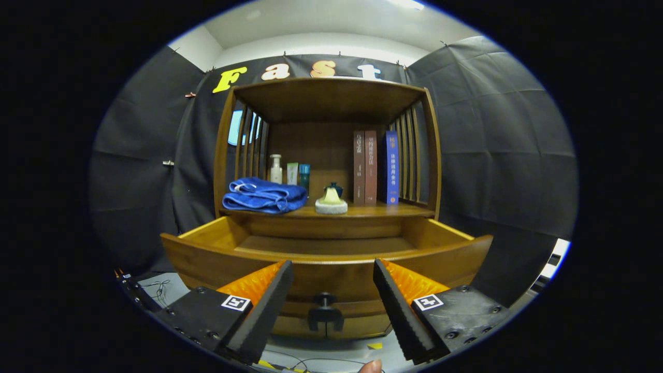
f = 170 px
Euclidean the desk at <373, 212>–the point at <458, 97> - 100.0 cm
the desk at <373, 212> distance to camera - 38.9 cm
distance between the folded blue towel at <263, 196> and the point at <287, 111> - 39.7 cm
